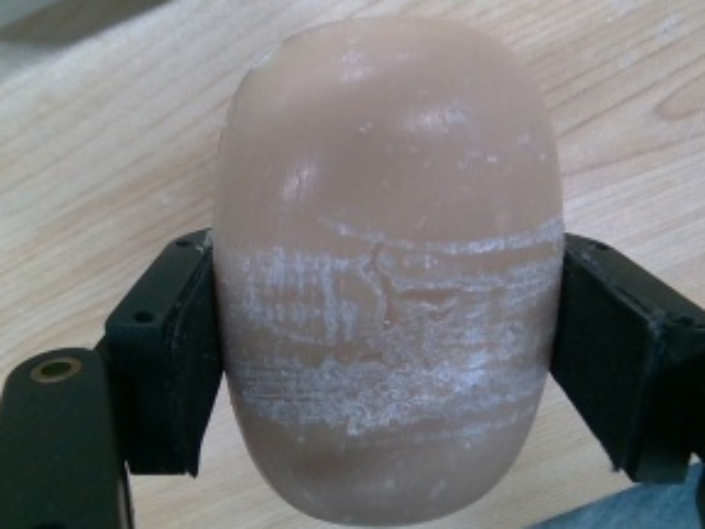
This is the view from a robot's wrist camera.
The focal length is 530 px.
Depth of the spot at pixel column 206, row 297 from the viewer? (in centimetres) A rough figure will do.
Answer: 8
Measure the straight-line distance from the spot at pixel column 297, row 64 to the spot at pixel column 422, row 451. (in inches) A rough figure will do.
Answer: 2
